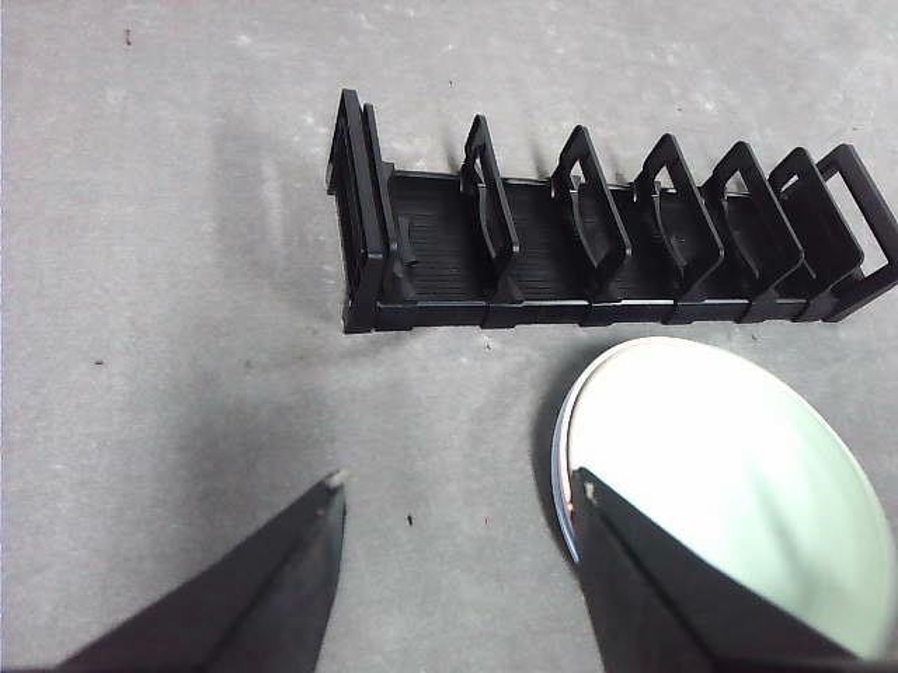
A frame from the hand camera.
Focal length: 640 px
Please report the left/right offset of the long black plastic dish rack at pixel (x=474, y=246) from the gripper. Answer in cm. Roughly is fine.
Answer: right by 1
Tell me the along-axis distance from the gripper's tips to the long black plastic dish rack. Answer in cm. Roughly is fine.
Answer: 32
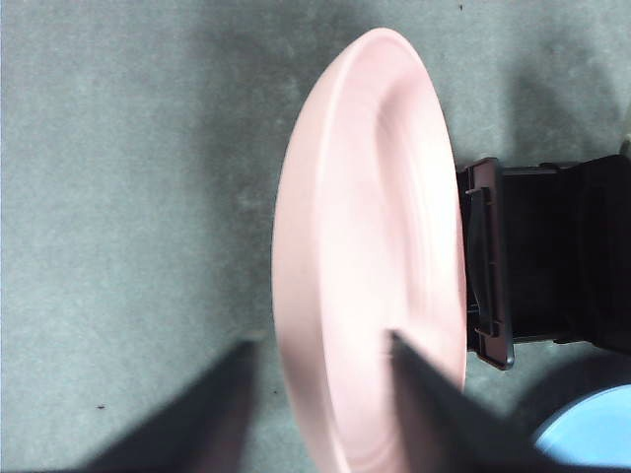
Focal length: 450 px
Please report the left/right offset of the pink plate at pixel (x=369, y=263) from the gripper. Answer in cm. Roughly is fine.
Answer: right by 2
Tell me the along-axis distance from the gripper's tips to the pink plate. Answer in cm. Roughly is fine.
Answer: 10
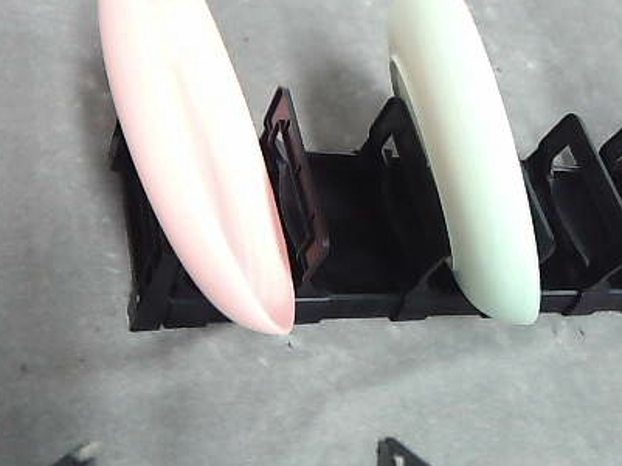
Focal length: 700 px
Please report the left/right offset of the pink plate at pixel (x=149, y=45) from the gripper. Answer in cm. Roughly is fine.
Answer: left by 3
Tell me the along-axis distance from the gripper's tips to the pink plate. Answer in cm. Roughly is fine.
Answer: 17
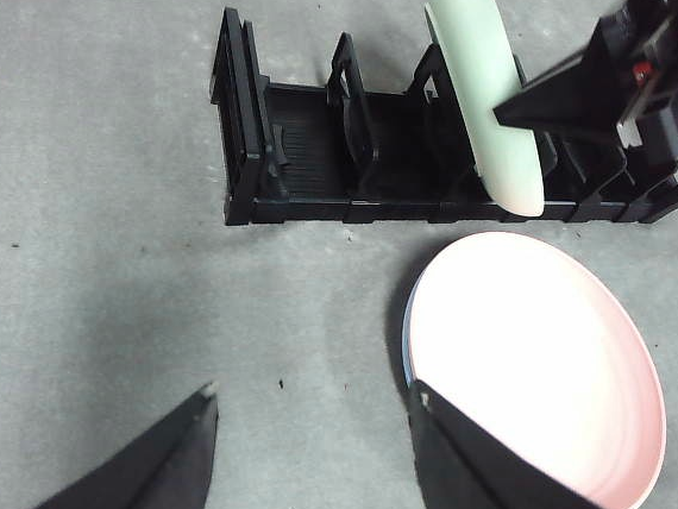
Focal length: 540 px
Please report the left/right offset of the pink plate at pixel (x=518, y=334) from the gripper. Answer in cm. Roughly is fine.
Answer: right by 15
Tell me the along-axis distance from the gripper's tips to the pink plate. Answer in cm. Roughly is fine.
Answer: 26
